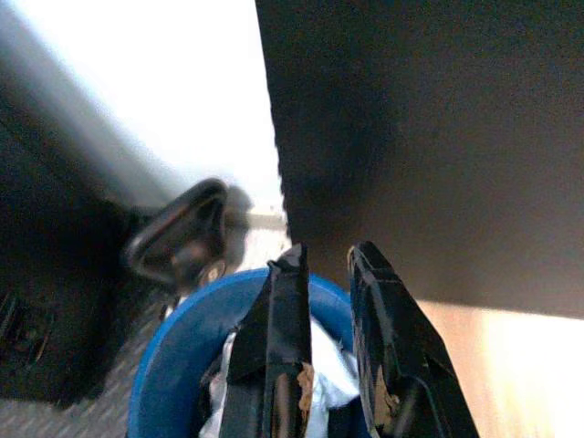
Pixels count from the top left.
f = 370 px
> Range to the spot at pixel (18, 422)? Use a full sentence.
The spot at pixel (18, 422) has a depth from the camera of 27.5 in.
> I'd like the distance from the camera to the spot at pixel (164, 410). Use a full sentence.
From the lens, the spot at pixel (164, 410) is about 17.8 in away.
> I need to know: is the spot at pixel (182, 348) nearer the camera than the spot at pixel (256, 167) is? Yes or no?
Yes.
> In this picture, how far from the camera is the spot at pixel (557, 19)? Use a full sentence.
The spot at pixel (557, 19) has a depth from the camera of 9.4 in.
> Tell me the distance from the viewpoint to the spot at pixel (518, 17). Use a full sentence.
Along the camera's viewing axis, the spot at pixel (518, 17) is 9.5 in out.
